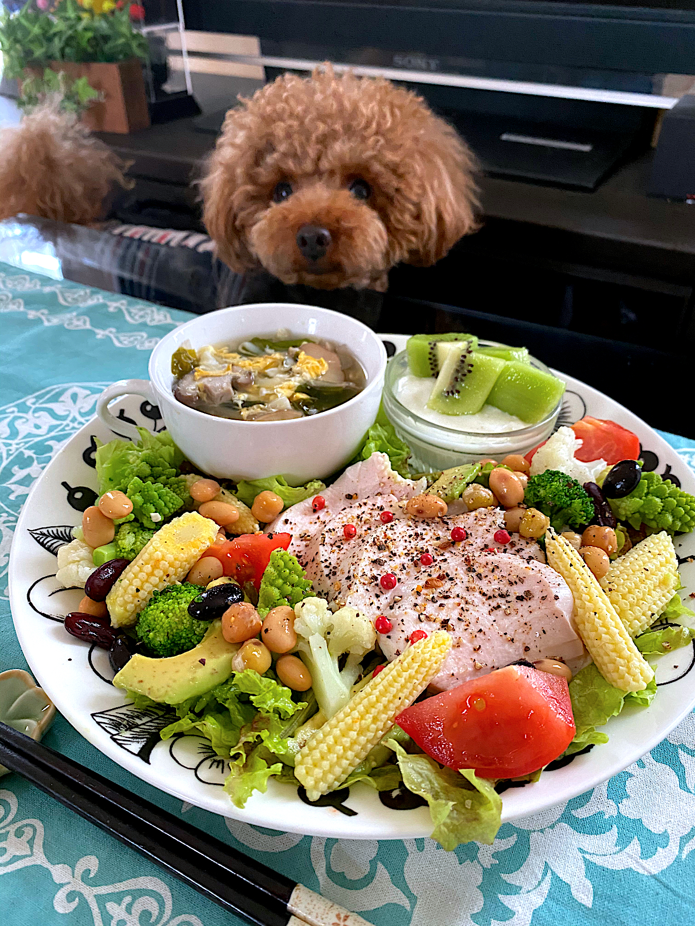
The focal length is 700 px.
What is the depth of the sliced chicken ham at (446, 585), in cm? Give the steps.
Edge pixels: (353, 465), (579, 666)
Actual span ≈ 11.3 cm
Span in pixels = sqrt((579 - 353)^2 + (666 - 465)^2) = 302 px
Distance = focal length * actual span / span in pixels = 700 * 11.3 / 302 = 26.2 cm
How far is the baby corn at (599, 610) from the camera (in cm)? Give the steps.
Edge pixels: (546, 529), (643, 689)
Actual span ≈ 6.4 cm
Span in pixels = sqrt((643 - 546)^2 + (689 - 529)^2) = 187 px
Distance = focal length * actual span / span in pixels = 700 * 6.4 / 187 = 24.0 cm
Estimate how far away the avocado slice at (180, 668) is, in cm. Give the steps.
Edge pixels: (128, 691), (239, 644)
Actual span ≈ 4.0 cm
Span in pixels = sqrt((239 - 128)^2 + (691 - 644)^2) = 121 px
Distance = focal length * actual span / span in pixels = 700 * 4.0 / 121 = 23.1 cm
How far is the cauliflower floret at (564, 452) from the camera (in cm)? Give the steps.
Edge pixels: (550, 436), (595, 480)
Actual span ≈ 2.8 cm
Span in pixels = sqrt((595 - 550)^2 + (480 - 436)^2) = 63 px
Distance = focal length * actual span / span in pixels = 700 * 2.8 / 63 = 31.1 cm
